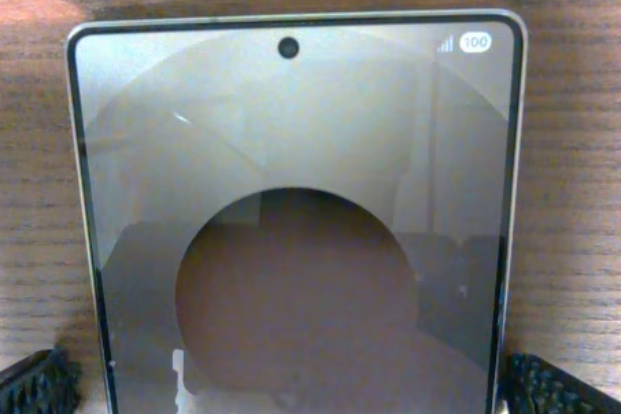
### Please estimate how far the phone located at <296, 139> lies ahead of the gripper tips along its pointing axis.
roughly 8 millimeters

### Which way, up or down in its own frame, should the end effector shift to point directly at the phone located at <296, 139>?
up

